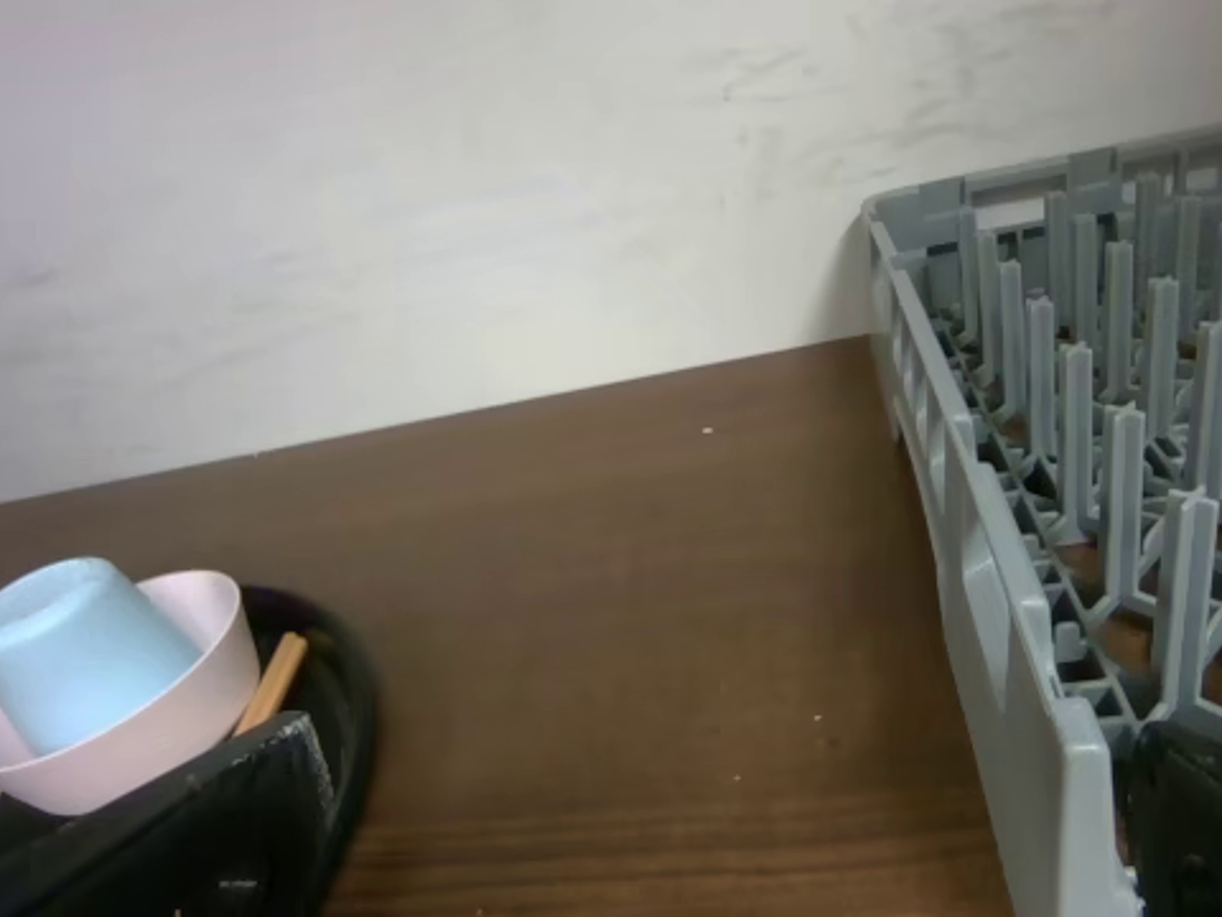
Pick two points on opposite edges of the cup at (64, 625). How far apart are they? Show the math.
Real size ~ 7.2 cm
Endpoints: (30, 574), (124, 716)
Size in pixels = sqrt((124 - 30)**2 + (716 - 574)**2) = 170 px
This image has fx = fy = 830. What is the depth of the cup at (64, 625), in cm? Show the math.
Distance from the camera = focal length * real size / size in pixels = 830 * 7.2 / 170 = 35.2 cm
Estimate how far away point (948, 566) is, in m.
0.304
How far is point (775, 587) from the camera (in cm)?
38.6
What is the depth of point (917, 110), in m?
0.534
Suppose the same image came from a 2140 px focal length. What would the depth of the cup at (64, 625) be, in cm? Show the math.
Distance from the camera = focal length * real size / size in pixels = 2140 * 7.2 / 170 = 90.6 cm
